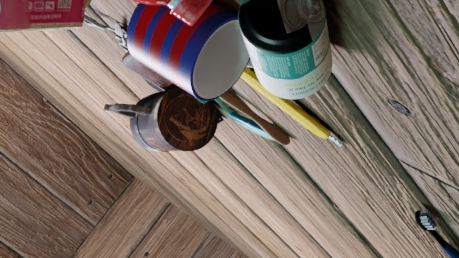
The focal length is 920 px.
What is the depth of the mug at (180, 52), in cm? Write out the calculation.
Opposite edges: (127, 50), (247, 50)
Real size ≈ 10.1 cm
Size in the image = 247 - 127 = 120 px
Distance = focal length * real size / size in the image = 920 * 10.1 / 120 = 77.4 cm
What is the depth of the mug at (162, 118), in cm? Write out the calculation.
Opposite edges: (104, 107), (221, 117)
Real size ≈ 14.7 cm
Size in the image = sqrt((221 - 104)^2 + (117 - 107)^2) = 117 px
Distance = focal length * real size / size in the image = 920 * 14.7 / 117 = 115.6 cm
